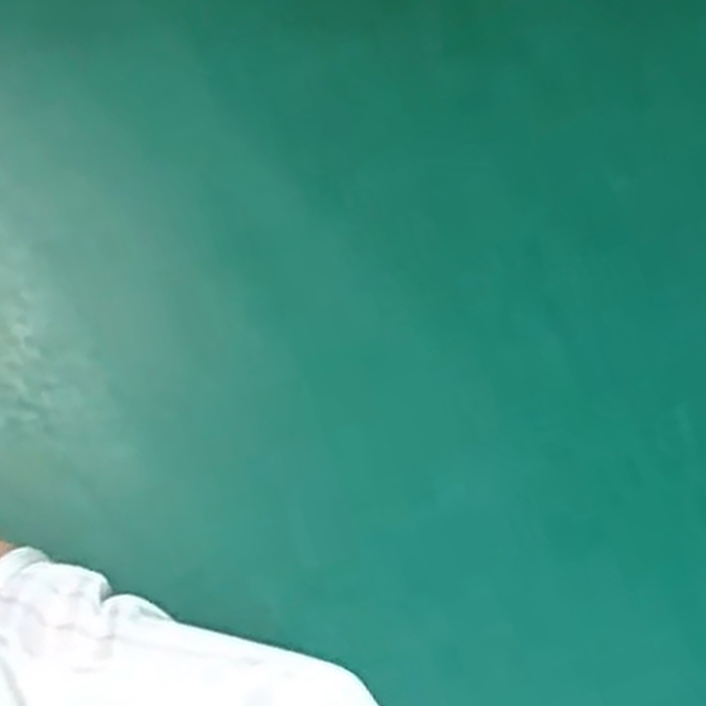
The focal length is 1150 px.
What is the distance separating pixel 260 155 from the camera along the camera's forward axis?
18.04 inches

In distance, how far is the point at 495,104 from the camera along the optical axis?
47.2cm

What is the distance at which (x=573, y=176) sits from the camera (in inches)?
17.87

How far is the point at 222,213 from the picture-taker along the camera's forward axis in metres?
0.443

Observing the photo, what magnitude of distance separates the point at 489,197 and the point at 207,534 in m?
0.175

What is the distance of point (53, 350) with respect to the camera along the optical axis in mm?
402

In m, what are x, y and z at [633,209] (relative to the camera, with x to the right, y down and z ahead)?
(0.112, -0.057, 0.450)

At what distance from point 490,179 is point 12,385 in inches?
7.72

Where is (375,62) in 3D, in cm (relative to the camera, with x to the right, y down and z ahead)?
(1.0, -12.1, 48.2)

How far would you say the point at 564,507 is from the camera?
392 mm

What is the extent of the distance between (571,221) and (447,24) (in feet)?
0.356

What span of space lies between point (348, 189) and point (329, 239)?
0.024m

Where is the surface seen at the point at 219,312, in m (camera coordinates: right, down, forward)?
(-0.048, -0.015, 0.422)

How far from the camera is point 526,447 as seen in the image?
40.3cm

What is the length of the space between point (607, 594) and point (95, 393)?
0.186m

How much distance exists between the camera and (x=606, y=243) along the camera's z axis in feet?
1.452

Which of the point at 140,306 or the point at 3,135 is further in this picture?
the point at 3,135

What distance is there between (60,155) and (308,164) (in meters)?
0.095

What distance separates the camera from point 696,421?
16.20 inches
